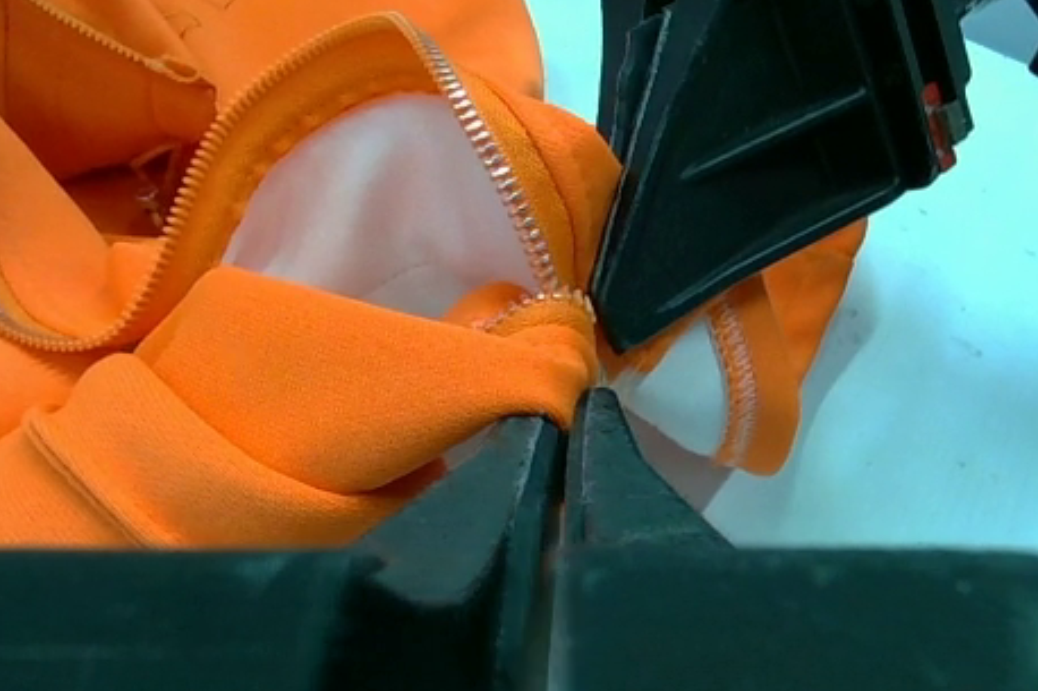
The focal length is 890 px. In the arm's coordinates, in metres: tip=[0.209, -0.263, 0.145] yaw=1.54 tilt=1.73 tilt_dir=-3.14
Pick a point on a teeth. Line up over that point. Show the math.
Teeth: at (490, 141)
Where the gripper would land: (572, 408)
Offset right in the image ≈ -0.020 m
Offset up in the image ≈ 0.037 m
Image right, in the arm's axes = (cos(yaw), sin(yaw)) = (cos(1.54), sin(1.54)) = (0.031, 1.000)
Image up, in the arm's axes = (-sin(yaw), cos(yaw)) = (-1.000, 0.031)
Move = offset right · image right + offset up · image up = -0.020 · (0.031, 1.000) + 0.037 · (-1.000, 0.031) = (-0.038, -0.019) m
New position = tip + move = (0.209, -0.263) + (-0.038, -0.019) = (0.171, -0.282) m
Length of the move = √((-0.038)² + (-0.019)²) = 0.042 m
Lined up before the move (within 0.02 m)? 0.042 ≥ 0.02, so no
